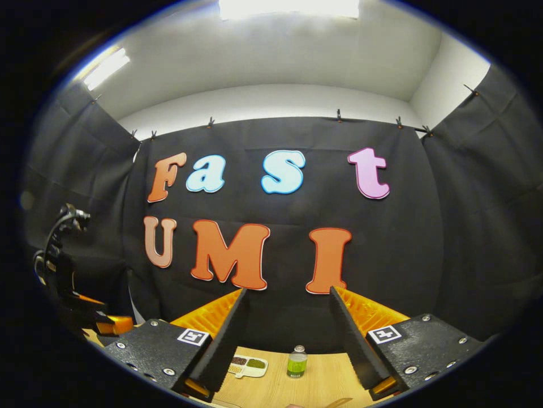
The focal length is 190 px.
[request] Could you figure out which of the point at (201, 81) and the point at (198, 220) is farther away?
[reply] The farther one is the point at (201, 81).
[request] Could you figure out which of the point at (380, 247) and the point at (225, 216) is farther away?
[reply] The farther one is the point at (225, 216).
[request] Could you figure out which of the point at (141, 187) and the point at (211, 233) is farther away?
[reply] The farther one is the point at (141, 187).
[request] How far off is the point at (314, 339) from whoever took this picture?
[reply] Close to 52.0 cm.
